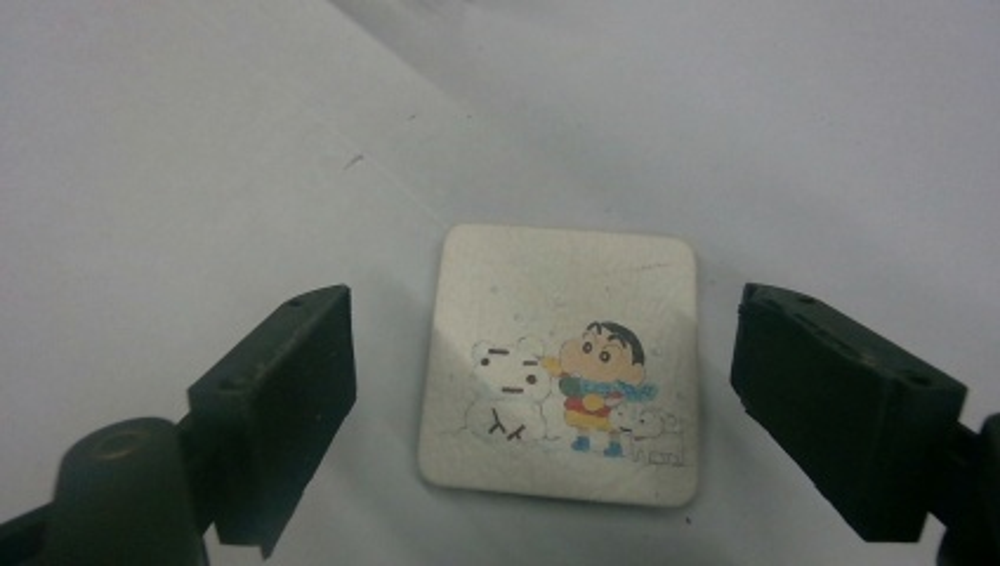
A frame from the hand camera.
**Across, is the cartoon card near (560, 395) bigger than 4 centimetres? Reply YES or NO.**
YES

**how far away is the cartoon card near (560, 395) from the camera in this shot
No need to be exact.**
About 11 centimetres.

